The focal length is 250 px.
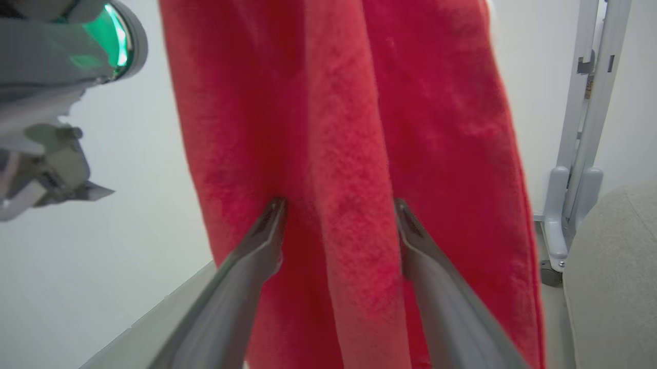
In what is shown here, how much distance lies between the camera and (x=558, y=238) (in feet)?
2.056

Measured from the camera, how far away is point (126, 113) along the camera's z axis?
0.624m

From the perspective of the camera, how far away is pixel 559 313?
53.0cm

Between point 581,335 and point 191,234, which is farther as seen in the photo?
point 191,234

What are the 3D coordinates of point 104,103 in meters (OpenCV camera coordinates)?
(-0.536, -0.194, 0.586)

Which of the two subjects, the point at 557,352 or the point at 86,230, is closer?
the point at 557,352

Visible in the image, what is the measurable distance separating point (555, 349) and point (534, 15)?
0.706 meters

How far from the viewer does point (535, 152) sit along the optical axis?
0.648 metres

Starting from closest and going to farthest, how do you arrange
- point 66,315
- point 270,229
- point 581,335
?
point 270,229 → point 581,335 → point 66,315

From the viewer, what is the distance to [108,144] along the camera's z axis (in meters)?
0.600

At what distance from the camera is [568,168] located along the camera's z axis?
0.624 m

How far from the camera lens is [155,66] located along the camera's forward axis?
2.188 ft

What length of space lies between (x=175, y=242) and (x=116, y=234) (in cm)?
15.6

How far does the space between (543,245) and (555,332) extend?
26.1 centimetres

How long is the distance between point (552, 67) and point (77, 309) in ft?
4.150

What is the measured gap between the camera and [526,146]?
0.651 m

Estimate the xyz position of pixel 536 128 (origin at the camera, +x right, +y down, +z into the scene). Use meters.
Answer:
(0.532, -0.142, 0.623)

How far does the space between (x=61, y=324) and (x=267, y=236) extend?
82.7cm

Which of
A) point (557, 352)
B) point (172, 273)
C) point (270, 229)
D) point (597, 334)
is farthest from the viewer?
point (172, 273)

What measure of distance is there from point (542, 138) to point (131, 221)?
3.596 feet

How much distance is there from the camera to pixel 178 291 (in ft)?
2.723

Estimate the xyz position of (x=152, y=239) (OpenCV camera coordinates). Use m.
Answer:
(-0.497, 0.157, 0.705)

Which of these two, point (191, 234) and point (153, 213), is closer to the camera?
point (153, 213)
